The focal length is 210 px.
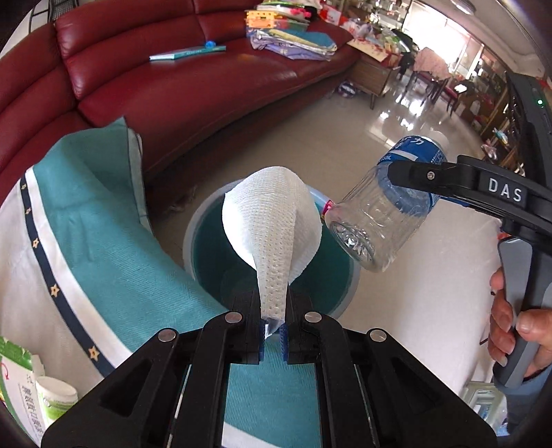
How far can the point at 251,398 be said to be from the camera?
0.132m

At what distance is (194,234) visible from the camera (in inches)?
10.23

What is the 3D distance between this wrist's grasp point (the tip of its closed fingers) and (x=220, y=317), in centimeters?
5.7

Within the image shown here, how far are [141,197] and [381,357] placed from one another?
0.456 m

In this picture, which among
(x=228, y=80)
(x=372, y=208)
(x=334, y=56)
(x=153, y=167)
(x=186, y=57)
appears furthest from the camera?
(x=334, y=56)

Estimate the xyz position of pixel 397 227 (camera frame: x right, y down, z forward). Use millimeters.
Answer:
(92, 3, 133)

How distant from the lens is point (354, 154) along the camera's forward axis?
3.535ft

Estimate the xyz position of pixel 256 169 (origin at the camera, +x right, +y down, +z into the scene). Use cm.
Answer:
(-5.9, -23.7, 89.7)

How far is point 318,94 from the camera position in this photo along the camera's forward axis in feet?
3.451

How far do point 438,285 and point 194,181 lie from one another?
1.139 metres

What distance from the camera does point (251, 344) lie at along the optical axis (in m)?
0.068

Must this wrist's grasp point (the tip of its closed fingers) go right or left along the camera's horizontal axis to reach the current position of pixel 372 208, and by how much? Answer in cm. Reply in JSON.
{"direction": "right", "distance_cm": 7.3}

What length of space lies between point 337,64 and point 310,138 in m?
0.517

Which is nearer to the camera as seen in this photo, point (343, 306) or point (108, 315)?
point (108, 315)

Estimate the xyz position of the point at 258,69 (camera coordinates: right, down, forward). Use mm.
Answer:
(-41, -555, 610)

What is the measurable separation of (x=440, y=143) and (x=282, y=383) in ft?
0.820

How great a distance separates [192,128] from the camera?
0.466 metres

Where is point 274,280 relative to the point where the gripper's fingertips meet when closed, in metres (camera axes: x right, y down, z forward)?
(0.003, -0.009, -0.036)

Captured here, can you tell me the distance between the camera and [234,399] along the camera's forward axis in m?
0.130

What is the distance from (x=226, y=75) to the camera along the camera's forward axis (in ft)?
1.781

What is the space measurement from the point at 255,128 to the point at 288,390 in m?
0.792

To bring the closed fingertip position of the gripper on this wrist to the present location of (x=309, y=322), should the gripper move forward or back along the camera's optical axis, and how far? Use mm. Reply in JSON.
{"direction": "back", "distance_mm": 54}

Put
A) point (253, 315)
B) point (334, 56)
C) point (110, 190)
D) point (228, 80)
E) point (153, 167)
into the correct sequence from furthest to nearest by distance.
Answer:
point (334, 56), point (228, 80), point (153, 167), point (110, 190), point (253, 315)

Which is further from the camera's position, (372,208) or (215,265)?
(215,265)

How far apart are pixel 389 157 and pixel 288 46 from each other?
95.4 centimetres

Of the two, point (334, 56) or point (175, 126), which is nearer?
point (175, 126)

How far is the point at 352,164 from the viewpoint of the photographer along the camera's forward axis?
1032 mm
